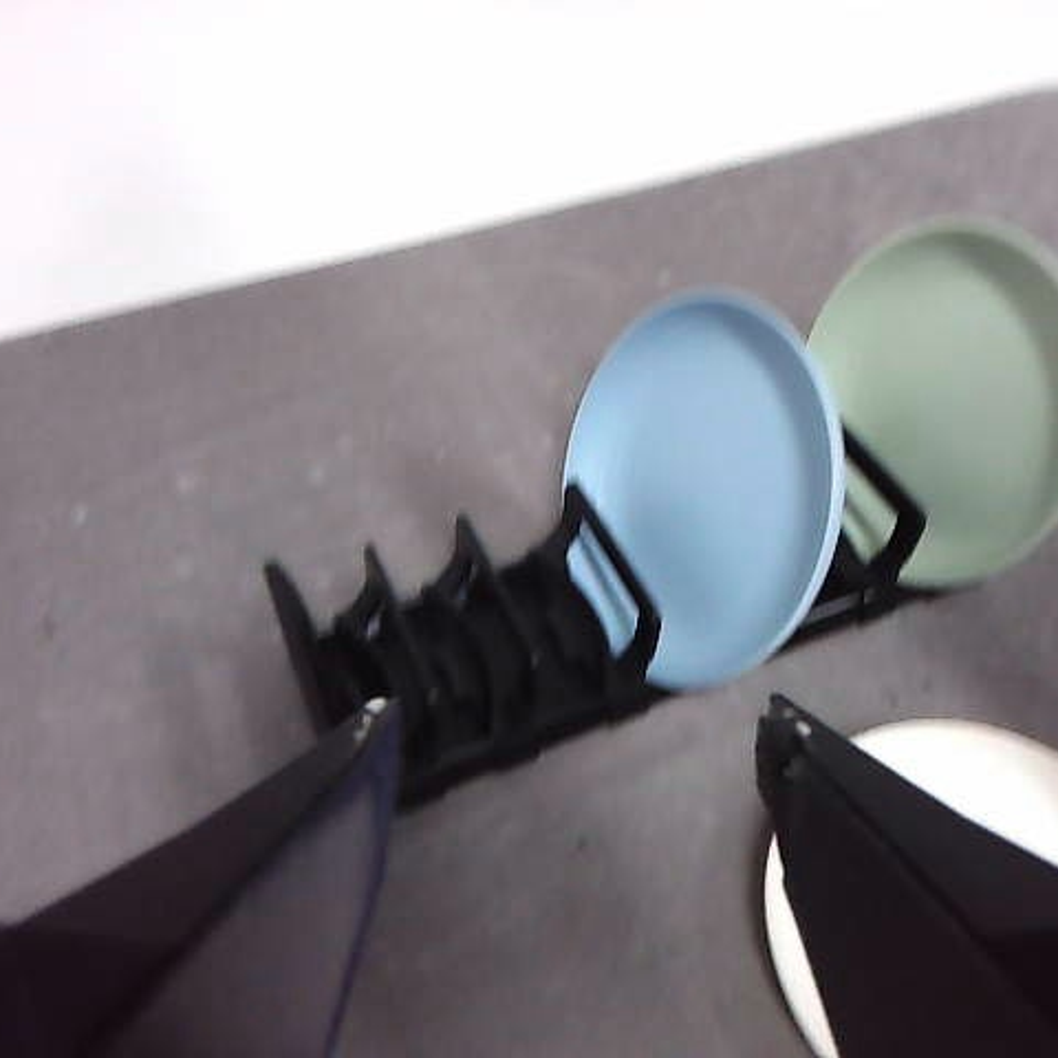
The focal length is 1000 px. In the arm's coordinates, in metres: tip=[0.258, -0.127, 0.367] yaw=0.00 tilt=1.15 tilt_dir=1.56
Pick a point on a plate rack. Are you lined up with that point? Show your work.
Plate rack: at (501, 649)
Where the gripper would land if lowered straight down: below the image
Offset right in the image ≈ -0.036 m
Offset up in the image ≈ 0.270 m
Image right, in the arm's axes = (cos(yaw), sin(yaw)) = (cos(0.00), sin(0.00)) = (1.000, 0.000)
Image up, in the arm's axes = (-sin(yaw), cos(yaw)) = (0.000, 1.000)
Move = offset right × image right + offset up × image up = -0.036 × (1.000, 0.000) + 0.270 × (0.000, 1.000) = (-0.036, 0.270) m
Goal = tip + move = (0.258, -0.127) + (-0.036, 0.270) = (0.222, 0.143) m
Distance to move = √((-0.036)² + 0.270²) = 0.272 m
Lined up (within 0.02 m)? 0.272 ≥ 0.02, so no
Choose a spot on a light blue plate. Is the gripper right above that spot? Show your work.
Light blue plate: at (708, 492)
Where the gripper would land if lowered straight down: below the image
Offset right in the image ≈ 0.076 m
Offset up in the image ≈ 0.323 m
Image right, in the arm's axes = (cos(yaw), sin(yaw)) = (cos(0.00), sin(0.00)) = (1.000, 0.000)
Image up, in the arm's axes = (-sin(yaw), cos(yaw)) = (0.000, 1.000)
Move = offset right × image right + offset up × image up = 0.076 × (1.000, 0.000) + 0.323 × (0.000, 1.000) = (0.076, 0.323) m
Goal = tip + move = (0.258, -0.127) + (0.076, 0.323) = (0.334, 0.196) m
Distance to move = √(0.076² + 0.323²) = 0.332 m
Lined up (within 0.02 m)? 0.332 ≥ 0.02, so no
